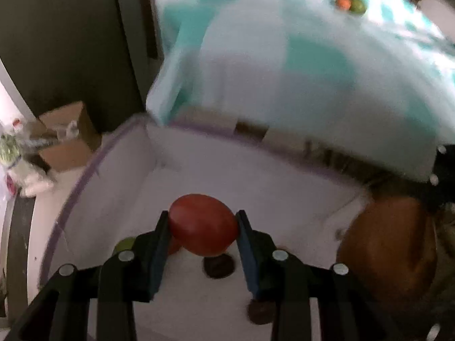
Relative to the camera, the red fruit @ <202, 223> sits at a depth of 0.107 m.
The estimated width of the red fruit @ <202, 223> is 0.041 m.
